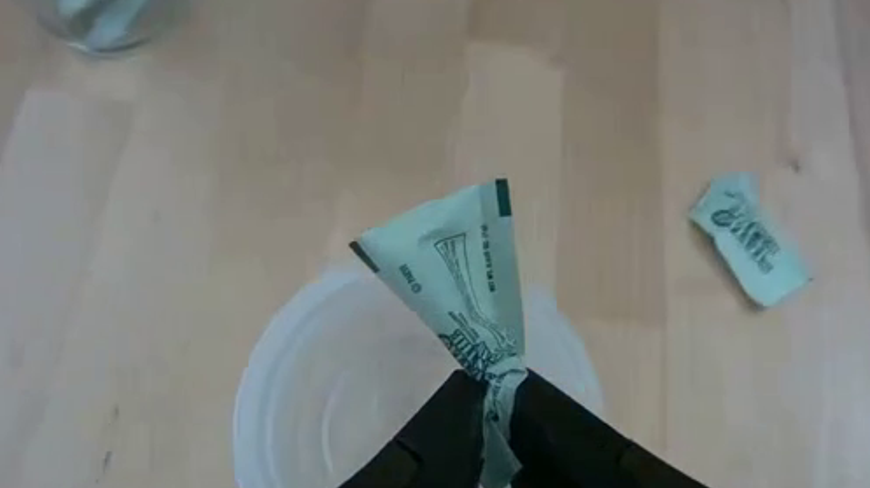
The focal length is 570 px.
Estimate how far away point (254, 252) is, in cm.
22.6
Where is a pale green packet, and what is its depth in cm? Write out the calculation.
Pixel: (757, 249)
Endpoints: (712, 182), (787, 294)
Span in pixels = sqrt((787 - 712)^2 + (294 - 182)^2) = 135 px
Real span ≈ 5.7 cm
Depth = focal length * real span / span in pixels = 570 * 5.7 / 135 = 24.1 cm
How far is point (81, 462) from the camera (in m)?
0.20
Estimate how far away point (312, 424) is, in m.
0.20
